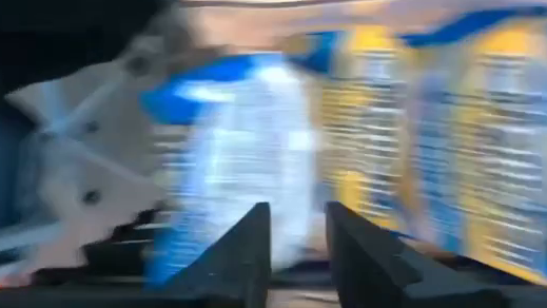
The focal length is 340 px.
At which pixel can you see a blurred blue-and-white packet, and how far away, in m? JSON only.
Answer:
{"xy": [235, 154], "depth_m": 0.163}

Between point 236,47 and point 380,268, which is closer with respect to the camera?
point 380,268

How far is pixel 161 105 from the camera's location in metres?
0.155

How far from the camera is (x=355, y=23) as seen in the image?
21.7 centimetres

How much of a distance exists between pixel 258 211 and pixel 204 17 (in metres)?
0.189

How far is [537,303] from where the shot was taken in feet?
0.114

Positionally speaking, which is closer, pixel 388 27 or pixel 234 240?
pixel 234 240

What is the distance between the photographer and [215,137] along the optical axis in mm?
160

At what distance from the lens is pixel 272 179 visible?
0.558 feet

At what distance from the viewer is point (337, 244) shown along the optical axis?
0.091 meters

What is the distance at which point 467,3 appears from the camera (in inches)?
7.83

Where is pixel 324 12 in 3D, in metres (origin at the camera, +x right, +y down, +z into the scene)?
(0.033, -0.091, 0.220)

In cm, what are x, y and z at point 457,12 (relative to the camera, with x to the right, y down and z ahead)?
(10.9, -8.3, 20.1)

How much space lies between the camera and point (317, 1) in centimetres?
21.9

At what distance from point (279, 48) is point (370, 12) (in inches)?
2.44

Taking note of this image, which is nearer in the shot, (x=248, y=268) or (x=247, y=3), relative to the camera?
(x=248, y=268)

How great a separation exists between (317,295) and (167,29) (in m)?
0.235

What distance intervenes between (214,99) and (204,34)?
0.356 ft
